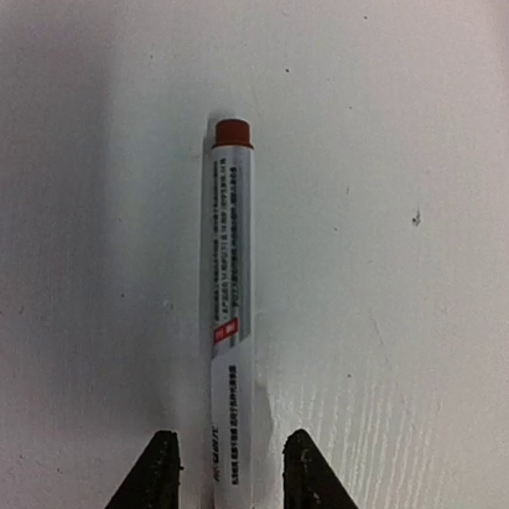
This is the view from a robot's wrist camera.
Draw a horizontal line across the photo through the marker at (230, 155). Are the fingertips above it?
No
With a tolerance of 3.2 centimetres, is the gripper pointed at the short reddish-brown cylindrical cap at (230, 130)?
No
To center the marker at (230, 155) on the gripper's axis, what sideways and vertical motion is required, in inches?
0.1 inches to the left; 2.3 inches up
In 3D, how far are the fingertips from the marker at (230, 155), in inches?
2.9 inches
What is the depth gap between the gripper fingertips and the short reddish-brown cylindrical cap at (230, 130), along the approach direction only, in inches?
1.9 inches
